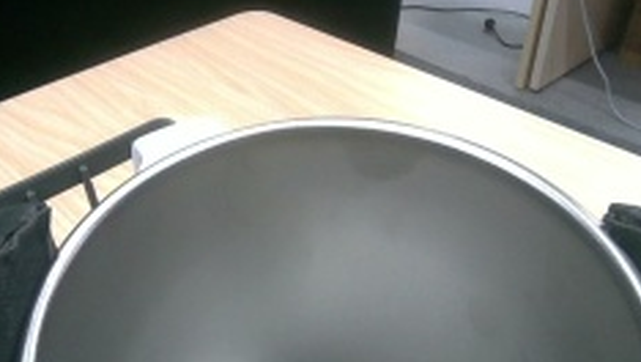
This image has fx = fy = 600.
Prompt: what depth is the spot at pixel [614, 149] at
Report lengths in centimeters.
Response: 38.0

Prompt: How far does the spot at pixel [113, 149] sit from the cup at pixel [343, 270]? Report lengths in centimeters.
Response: 12.6

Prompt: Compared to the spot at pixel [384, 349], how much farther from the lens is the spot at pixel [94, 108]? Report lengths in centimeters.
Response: 31.6

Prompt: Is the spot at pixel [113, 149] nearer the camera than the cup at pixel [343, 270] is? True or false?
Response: false

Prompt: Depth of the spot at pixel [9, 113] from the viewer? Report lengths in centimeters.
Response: 41.9

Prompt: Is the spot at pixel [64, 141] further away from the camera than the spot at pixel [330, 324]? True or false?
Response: true

